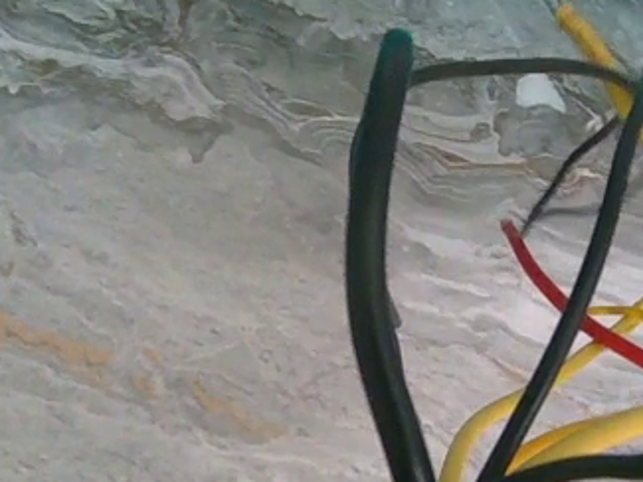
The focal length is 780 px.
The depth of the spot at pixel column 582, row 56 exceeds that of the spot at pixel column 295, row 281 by 2.3 inches.
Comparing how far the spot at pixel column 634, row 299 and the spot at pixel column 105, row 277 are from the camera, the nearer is the spot at pixel column 105, row 277.
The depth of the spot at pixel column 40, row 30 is 9.9 inches.
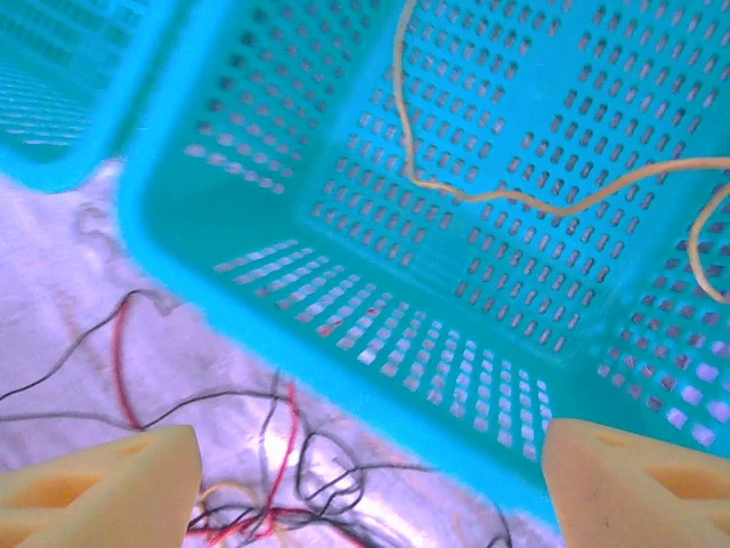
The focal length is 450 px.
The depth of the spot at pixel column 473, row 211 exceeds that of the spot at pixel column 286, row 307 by 2.6 inches.
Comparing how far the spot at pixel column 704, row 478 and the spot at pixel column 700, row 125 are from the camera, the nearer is the spot at pixel column 704, row 478.
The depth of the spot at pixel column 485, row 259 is 10.0 inches.
